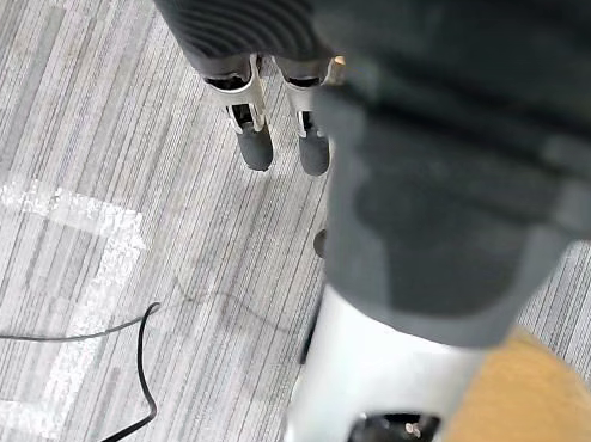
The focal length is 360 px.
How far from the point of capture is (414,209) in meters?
0.072

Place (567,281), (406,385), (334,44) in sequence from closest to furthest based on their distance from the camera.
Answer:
(334,44) → (406,385) → (567,281)

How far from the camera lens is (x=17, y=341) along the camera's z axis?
0.652m

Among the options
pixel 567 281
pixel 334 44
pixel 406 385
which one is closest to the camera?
pixel 334 44

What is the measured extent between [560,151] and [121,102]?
0.676m

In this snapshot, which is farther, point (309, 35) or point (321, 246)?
point (321, 246)

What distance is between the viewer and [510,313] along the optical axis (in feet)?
0.251

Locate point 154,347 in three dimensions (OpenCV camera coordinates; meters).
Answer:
(-0.229, 0.209, 0.625)

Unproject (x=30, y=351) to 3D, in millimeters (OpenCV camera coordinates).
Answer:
(-434, 218, 650)

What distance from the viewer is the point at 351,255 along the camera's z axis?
81 millimetres

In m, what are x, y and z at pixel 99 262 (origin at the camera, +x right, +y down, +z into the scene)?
(-0.316, 0.069, 0.635)

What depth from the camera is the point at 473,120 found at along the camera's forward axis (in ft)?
0.205

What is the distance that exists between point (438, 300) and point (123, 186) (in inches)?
25.12

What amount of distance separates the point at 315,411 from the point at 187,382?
59.6cm

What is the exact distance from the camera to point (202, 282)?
61.9 cm

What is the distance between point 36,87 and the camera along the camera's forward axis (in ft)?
2.095

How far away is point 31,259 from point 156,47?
0.401 metres

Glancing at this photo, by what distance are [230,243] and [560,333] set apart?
23.45 inches

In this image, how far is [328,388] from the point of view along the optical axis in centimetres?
9.2

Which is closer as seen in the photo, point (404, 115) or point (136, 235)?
point (404, 115)

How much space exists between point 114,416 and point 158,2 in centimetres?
71.7

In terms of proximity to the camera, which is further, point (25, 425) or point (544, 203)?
point (25, 425)

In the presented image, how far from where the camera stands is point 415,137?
0.218 ft
